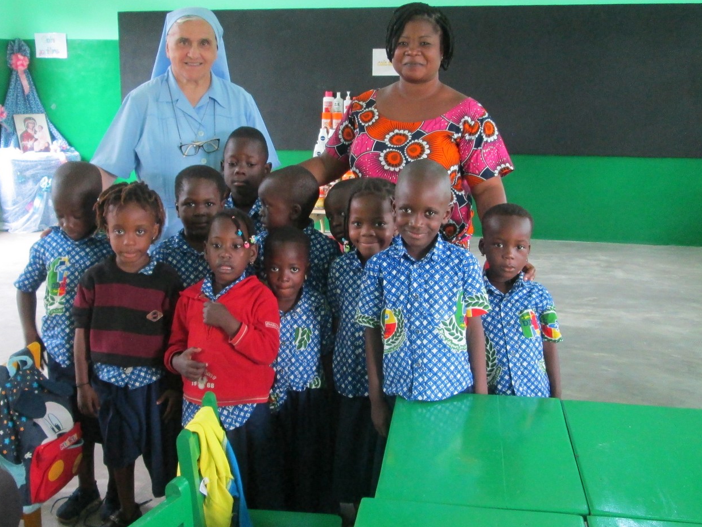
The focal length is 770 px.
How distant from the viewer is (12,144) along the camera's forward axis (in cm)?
755

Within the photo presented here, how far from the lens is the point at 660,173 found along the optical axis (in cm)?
714

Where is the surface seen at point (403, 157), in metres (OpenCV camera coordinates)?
(0.16, -0.32, 2.38)

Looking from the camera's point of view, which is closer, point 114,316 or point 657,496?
point 657,496

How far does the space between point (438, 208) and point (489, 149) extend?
62 cm

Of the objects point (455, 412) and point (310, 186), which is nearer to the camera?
point (455, 412)

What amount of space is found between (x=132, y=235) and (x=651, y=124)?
607 centimetres

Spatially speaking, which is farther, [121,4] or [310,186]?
[121,4]

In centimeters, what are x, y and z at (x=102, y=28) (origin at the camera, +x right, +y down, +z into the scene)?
(-251, -237, 764)

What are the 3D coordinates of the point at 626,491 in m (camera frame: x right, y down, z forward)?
(0.50, 0.42, 1.46)

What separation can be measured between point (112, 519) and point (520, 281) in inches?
56.4

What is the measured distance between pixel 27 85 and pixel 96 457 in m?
5.73

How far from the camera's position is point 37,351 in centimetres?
218

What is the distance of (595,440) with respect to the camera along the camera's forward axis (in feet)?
5.52

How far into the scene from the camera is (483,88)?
7.15 meters

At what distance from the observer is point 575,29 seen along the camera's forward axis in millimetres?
6941

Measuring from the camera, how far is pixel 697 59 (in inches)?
270

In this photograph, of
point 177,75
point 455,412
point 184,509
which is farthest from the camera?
point 177,75

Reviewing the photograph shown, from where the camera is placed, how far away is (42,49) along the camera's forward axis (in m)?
7.76

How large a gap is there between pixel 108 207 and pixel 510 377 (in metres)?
1.17

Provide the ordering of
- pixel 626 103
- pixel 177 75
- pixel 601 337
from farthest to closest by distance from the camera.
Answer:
pixel 626 103, pixel 601 337, pixel 177 75

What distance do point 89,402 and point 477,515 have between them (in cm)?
127

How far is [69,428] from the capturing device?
2203 mm
